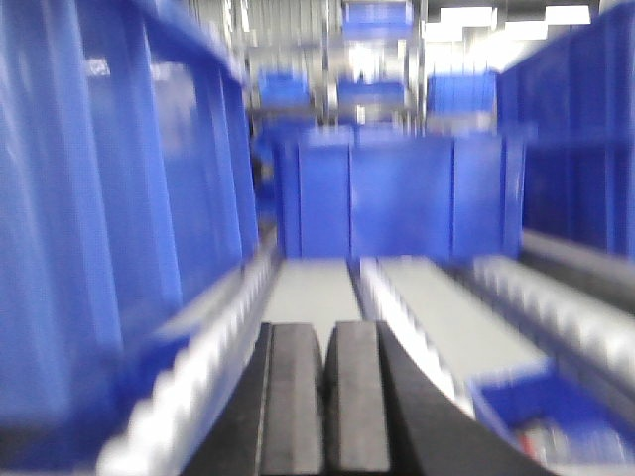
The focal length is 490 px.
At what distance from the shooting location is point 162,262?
0.30m

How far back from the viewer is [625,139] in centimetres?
57.6

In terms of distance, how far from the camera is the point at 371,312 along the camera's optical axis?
18.81 inches

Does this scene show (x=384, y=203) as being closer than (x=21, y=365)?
No

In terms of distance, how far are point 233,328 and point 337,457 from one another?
1.186 feet

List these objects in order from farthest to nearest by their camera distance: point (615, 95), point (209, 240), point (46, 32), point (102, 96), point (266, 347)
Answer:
point (615, 95)
point (209, 240)
point (102, 96)
point (46, 32)
point (266, 347)

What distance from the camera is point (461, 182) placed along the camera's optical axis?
0.63 meters

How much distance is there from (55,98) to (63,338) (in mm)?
100

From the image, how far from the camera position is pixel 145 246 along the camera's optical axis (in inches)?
10.77

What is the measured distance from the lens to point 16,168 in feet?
0.66

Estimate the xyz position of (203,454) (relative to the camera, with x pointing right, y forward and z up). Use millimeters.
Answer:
(-16, 68, -32)

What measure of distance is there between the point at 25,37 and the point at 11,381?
0.476 feet

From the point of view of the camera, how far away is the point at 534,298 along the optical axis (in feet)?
1.55

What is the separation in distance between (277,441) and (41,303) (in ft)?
0.55

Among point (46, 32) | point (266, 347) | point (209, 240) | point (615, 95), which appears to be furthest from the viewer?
point (615, 95)

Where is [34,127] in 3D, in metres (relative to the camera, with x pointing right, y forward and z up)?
(-0.114, 0.199, 0.038)

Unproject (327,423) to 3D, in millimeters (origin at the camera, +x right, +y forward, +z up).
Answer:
(2, 79, -32)

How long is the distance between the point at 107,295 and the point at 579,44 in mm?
670

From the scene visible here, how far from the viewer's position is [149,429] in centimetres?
25.5

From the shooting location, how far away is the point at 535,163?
78.0 centimetres

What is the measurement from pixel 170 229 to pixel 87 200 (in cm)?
6.8

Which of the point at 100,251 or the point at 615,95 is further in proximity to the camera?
the point at 615,95
